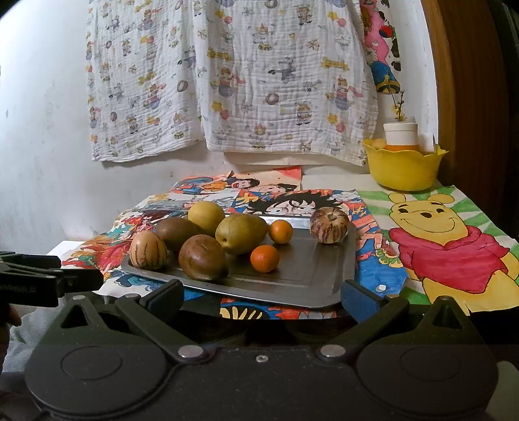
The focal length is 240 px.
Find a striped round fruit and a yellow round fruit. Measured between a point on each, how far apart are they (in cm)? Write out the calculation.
Striped round fruit: pixel (148, 253), depth ≈ 28.0 cm
Yellow round fruit: pixel (206, 215), depth ≈ 36.2 cm
Offset across the image ≈ 7.7 cm
Depth offset = 36.2 − 28.0 = 8.2 cm
Straight-line distance = √(offset across the image² + depth offset²) = √(7.7² + 8.2²) = 11.2 cm
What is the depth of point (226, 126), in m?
0.599
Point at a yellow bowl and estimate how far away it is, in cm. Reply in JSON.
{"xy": [401, 170], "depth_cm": 43.6}
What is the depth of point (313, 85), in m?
0.539
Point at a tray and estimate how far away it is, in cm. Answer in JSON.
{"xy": [310, 272], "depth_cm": 27.2}
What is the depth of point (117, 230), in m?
0.439
